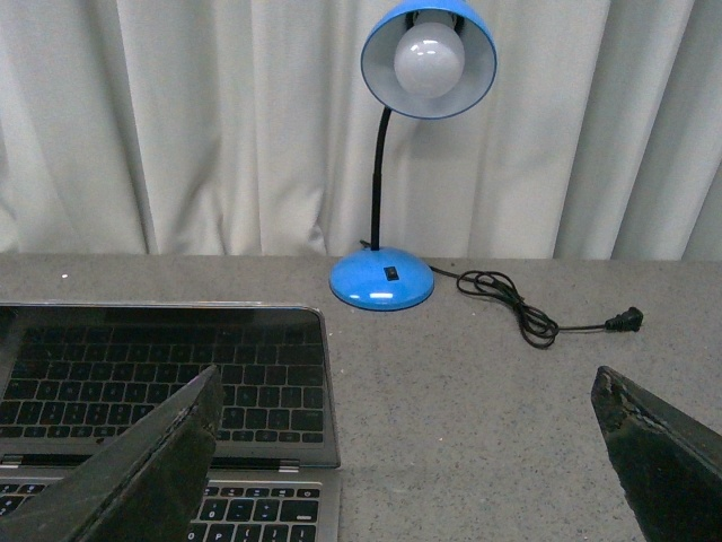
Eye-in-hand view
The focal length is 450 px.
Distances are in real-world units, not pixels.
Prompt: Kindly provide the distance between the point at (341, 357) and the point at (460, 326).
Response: Approximately 150 millimeters.

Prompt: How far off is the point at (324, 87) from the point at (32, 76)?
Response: Approximately 344 millimeters.

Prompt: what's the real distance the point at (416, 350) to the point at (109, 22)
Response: Approximately 526 millimeters.

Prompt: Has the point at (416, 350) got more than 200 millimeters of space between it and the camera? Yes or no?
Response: Yes.

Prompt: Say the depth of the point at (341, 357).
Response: Approximately 482 millimeters.

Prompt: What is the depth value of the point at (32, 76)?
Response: Approximately 525 millimeters.

